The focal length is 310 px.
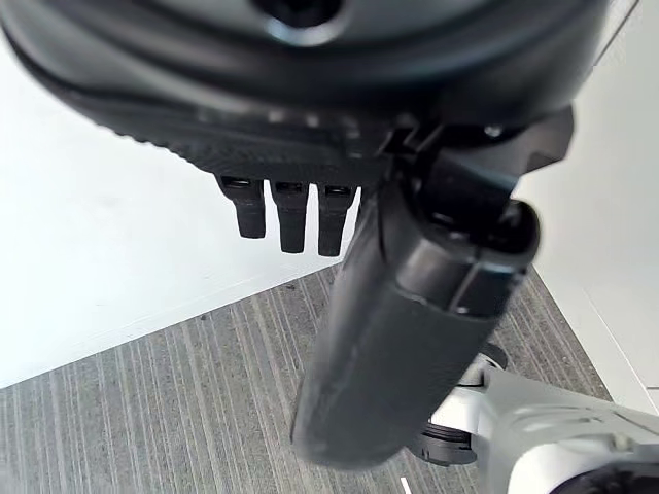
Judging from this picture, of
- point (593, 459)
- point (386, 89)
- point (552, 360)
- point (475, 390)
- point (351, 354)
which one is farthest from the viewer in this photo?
point (552, 360)

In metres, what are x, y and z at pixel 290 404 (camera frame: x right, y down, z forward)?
(-0.115, 0.324, 0.696)

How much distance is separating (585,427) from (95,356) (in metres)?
0.951

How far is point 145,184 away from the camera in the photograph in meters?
0.330

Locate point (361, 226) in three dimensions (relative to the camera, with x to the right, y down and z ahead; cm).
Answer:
(0.4, -0.7, 6.8)

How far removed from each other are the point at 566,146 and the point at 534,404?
24.6 cm

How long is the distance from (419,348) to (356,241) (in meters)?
0.026

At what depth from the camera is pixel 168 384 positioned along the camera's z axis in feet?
2.387

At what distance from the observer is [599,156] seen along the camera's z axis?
465 mm

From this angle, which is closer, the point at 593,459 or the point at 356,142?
the point at 356,142

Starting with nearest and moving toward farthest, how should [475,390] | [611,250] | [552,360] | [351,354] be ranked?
[351,354] < [475,390] < [611,250] < [552,360]

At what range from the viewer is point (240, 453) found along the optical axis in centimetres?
67.7

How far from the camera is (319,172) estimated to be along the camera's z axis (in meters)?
0.078

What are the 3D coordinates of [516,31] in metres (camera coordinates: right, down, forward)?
(0.024, -0.031, 0.042)

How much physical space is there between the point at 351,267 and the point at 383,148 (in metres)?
0.025

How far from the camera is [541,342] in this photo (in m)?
0.678

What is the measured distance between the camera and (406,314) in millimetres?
61

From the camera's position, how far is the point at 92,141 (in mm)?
268

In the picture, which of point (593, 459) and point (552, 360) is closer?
point (593, 459)

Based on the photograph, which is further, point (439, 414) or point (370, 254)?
point (439, 414)

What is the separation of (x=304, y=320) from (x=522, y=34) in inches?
28.89

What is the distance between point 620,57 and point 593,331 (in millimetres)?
507

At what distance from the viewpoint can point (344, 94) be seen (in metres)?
0.049
